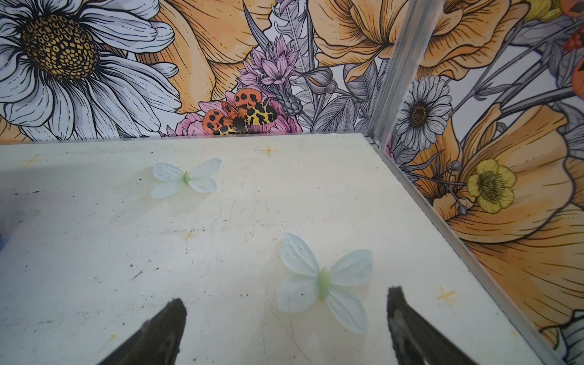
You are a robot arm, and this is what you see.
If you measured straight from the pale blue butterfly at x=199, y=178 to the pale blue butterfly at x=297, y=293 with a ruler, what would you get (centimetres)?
21.4 centimetres
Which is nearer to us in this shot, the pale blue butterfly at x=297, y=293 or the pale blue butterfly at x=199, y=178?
The pale blue butterfly at x=297, y=293
